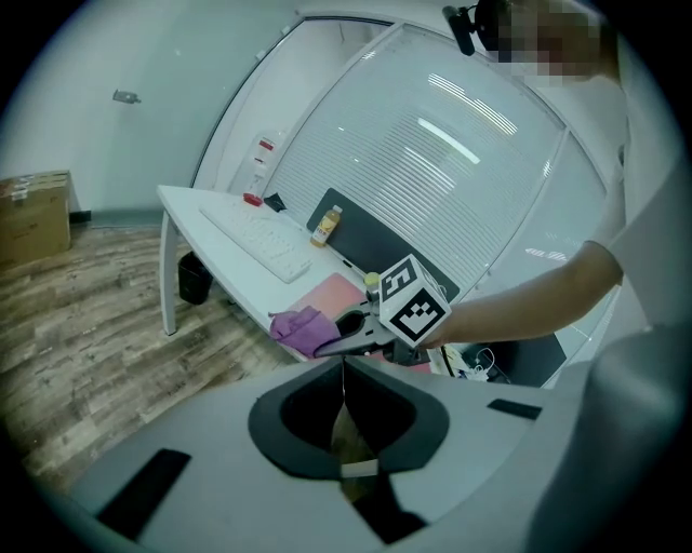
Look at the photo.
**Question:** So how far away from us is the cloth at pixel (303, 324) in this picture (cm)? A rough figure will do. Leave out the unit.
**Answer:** 23

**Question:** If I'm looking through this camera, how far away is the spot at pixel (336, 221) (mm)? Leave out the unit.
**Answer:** 683

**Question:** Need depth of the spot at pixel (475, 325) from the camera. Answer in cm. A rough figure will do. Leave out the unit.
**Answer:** 18

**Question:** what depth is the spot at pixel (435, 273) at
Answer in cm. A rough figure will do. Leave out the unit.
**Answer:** 69

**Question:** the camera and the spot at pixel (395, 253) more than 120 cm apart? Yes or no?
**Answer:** no

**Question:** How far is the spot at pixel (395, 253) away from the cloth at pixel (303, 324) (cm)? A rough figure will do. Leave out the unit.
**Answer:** 60

